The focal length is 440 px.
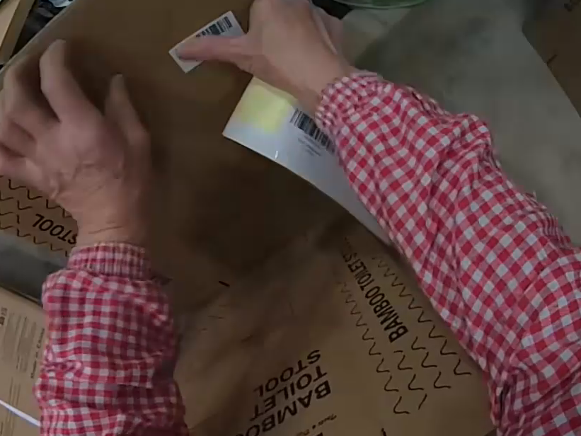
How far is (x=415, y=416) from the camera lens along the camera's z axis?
0.236 m

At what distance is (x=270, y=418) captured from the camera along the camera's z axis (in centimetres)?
32.7

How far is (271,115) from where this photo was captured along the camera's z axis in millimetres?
332

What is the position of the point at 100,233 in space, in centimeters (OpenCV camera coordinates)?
(-12.8, 0.7, 27.7)

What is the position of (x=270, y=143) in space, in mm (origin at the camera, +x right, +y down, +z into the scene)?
(-15, -57, 331)

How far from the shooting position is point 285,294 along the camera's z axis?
54.4 centimetres

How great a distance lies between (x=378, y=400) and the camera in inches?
10.57

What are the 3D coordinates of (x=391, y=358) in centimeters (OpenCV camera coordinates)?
(7.5, 10.0, 30.0)

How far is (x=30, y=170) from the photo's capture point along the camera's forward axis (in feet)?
0.858

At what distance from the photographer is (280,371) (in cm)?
39.0

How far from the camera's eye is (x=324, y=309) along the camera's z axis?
0.441 metres

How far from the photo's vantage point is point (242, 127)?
341mm
